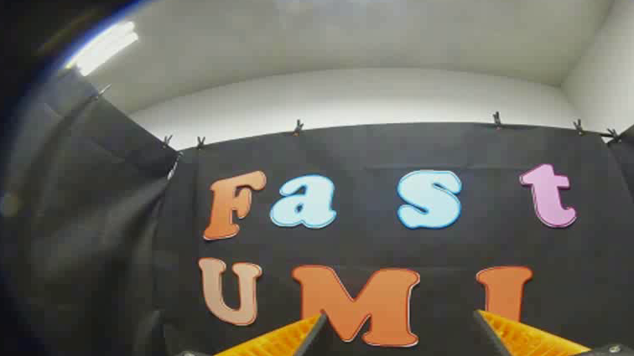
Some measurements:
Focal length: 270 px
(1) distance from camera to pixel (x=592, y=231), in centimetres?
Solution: I'd say 56.0 cm.
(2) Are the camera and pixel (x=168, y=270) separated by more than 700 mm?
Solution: yes
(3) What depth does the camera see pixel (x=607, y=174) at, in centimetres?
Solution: About 64.6 cm.
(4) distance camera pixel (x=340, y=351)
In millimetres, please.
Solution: 636 mm from the camera.
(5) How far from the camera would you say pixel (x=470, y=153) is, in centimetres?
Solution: 87.9 cm from the camera.
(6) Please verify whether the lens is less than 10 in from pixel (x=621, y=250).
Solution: no
